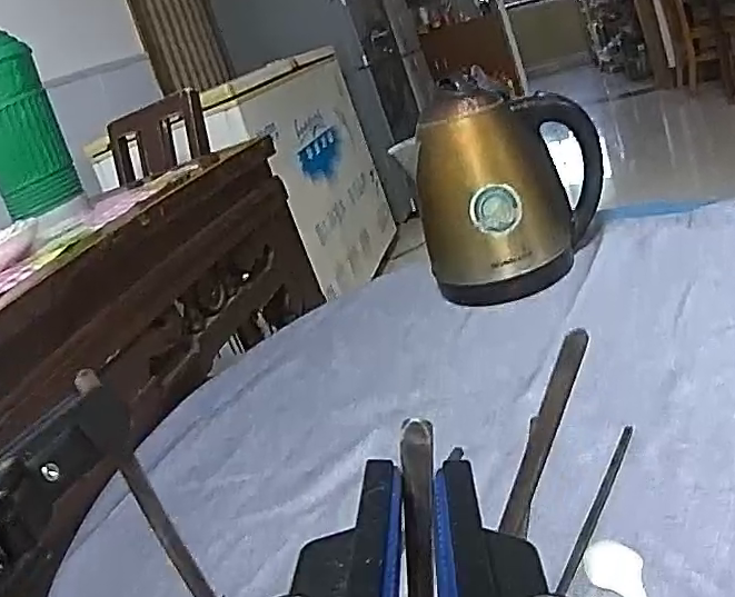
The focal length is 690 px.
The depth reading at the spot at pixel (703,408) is 43.2 centimeters.
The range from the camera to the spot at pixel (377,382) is 62.8 centimeters.
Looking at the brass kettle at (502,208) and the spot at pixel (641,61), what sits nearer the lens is the brass kettle at (502,208).
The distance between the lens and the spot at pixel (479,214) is 66.5 centimeters.
